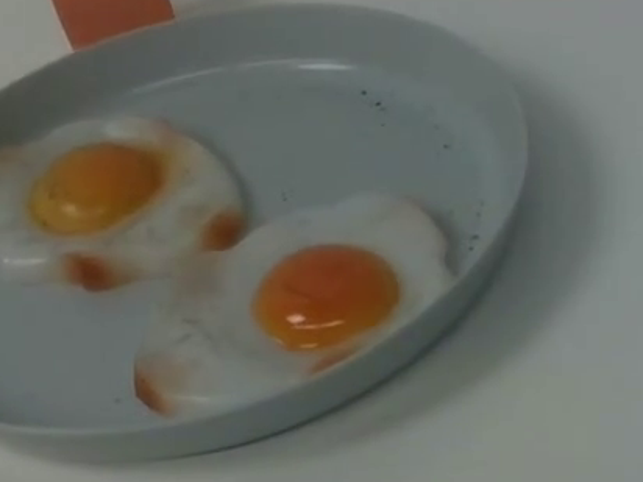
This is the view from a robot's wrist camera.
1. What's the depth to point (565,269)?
36.3 centimeters.
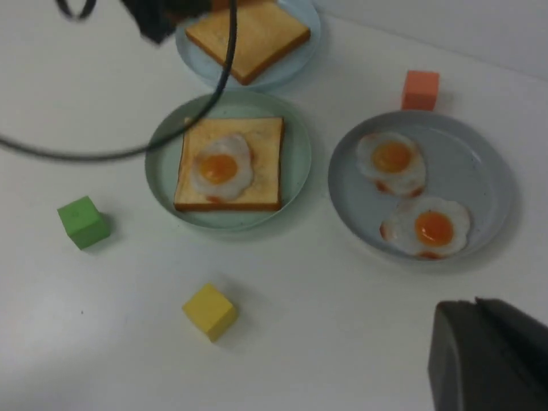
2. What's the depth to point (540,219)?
54.1 centimeters.
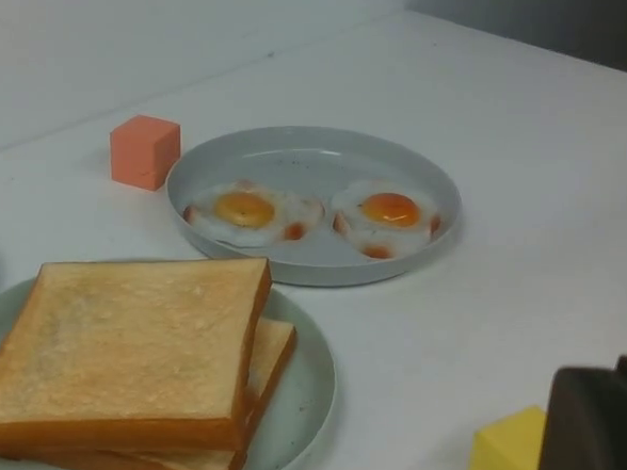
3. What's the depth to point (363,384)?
47.6 centimeters.
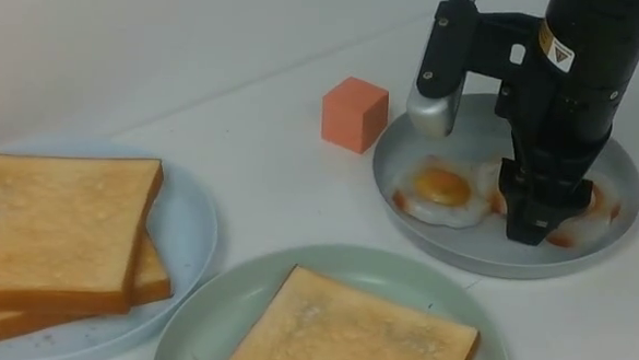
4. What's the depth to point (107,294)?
55.0 centimeters.
